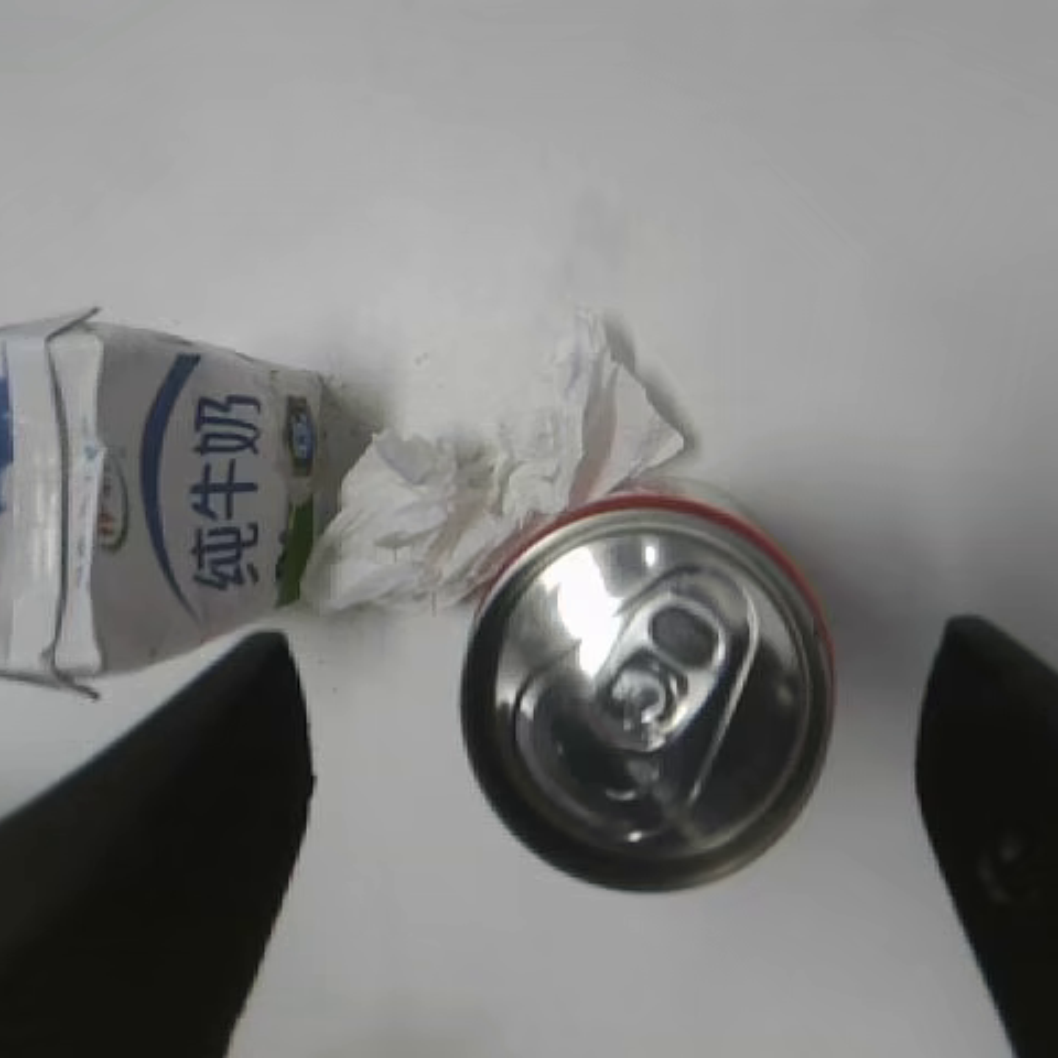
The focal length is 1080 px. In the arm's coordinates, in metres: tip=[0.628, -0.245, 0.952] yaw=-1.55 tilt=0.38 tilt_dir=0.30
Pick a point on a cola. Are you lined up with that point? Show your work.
Cola: at (651, 691)
Where the gripper would land: (639, 654)
Error right in the picture ≈ 0.002 m
Error up in the picture ≈ -0.006 m
Picture right, in the arm's axes = (cos(yaw), sin(yaw)) = (cos(-1.55), sin(-1.55)) = (0.021, -1.000)
Picture up, in the arm's axes = (-sin(yaw), cos(yaw)) = (1.000, 0.021)
Move = error right × picture right + error up × picture up = 0.002 × (0.021, -1.000) + (-0.006) × (1.000, 0.021) = (-0.006, -0.002) m
New position = tip + move = (0.628, -0.245) + (-0.006, -0.002) = (0.622, -0.247) m
Distance to move = √((-0.006)² + (-0.002)²) = 0.006 m
Lined up (within 0.02 m)? 0.006 < 0.02, so yes
